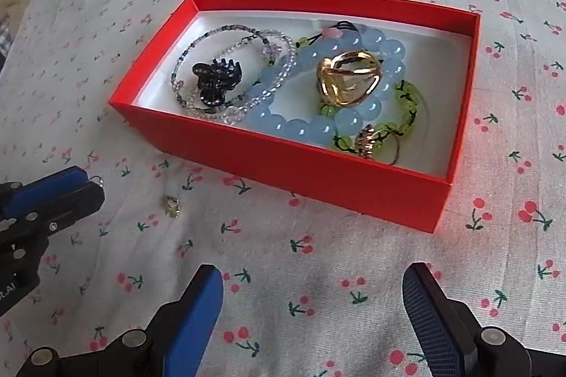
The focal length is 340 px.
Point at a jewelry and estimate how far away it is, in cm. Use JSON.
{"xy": [338, 85], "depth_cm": 14.1}
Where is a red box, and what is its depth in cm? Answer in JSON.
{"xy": [394, 193], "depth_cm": 12.7}
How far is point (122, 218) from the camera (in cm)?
18.8
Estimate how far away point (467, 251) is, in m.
0.141
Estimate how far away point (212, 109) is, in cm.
16.6
